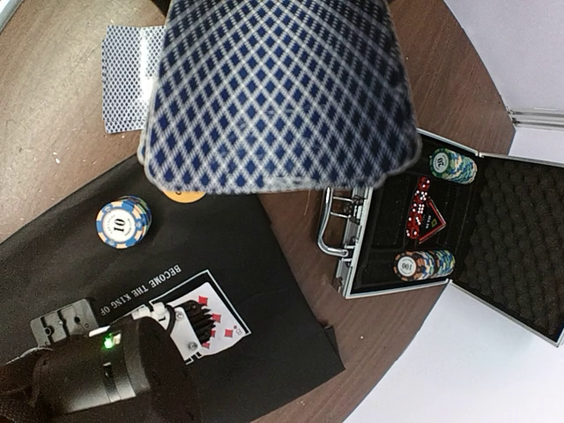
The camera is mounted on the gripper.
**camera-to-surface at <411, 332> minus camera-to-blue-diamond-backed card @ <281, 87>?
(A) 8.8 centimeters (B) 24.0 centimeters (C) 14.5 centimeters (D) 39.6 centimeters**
D

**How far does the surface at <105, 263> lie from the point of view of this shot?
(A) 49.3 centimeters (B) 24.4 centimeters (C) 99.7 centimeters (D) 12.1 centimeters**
B

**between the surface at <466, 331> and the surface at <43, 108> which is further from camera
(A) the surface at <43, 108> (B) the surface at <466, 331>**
B

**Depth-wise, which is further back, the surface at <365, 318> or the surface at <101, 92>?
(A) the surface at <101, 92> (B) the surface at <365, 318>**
B

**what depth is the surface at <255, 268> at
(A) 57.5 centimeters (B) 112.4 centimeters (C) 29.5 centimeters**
C

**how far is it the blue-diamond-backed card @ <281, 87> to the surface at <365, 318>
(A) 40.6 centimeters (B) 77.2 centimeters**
A

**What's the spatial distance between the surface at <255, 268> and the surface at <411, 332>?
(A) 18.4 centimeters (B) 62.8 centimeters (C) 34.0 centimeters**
C

